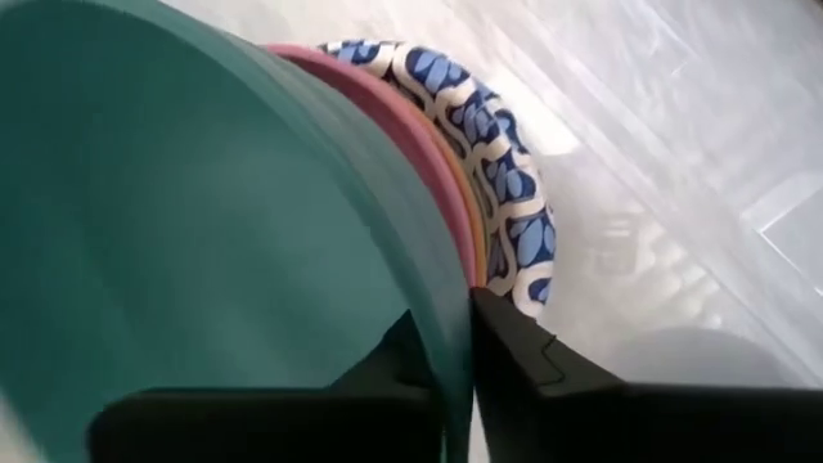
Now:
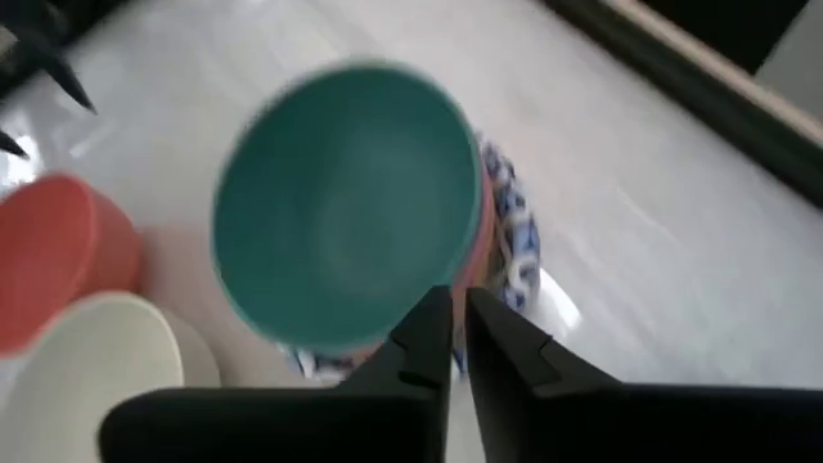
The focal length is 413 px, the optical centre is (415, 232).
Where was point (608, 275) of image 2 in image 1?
[642, 243]
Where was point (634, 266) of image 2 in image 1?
[678, 230]
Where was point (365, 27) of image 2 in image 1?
out of view
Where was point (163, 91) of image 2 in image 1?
out of view
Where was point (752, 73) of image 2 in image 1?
out of view
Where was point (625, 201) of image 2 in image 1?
[675, 133]
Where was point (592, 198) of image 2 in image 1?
[626, 131]
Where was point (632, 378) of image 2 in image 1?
[660, 368]
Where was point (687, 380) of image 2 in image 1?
[727, 369]
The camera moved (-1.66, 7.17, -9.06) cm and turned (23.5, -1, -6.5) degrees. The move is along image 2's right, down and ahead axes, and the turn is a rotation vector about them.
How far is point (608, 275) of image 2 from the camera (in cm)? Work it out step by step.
Match in image 1: (642, 243)
Lens distortion: small
Corrected for the turn = (642, 243) rotated by (-23.5, 1, 6.5) degrees = (666, 457)
Parallax in y = 457 - 275 = 182 px
Pixels from centre = 457 - 232 = 225 px
Depth = (focal length · move down - pixels from centre · move ahead) / parallax = (413 · 7.17 - 225 · (-9.06)) / 182 = (2961.21 - (-2038.5)) / 182 = 4999.71 / 182 = 27.5 cm
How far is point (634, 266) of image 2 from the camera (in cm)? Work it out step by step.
Match in image 1: (678, 230)
Lens distortion: small
Corrected for the turn = (678, 230) rotated by (-23.5, 1, 6.5) degrees = (705, 446)
Parallax in y = 446 - 266 = 180 px
Pixels from centre = 446 - 232 = 214 px
Depth = (focal length · move down - pixels from centre · move ahead) / parallax = (413 · 7.17 - 214 · (-9.06)) / 180 = (2961.21 - (-1938.84)) / 180 = 4900.05 / 180 = 27.2 cm
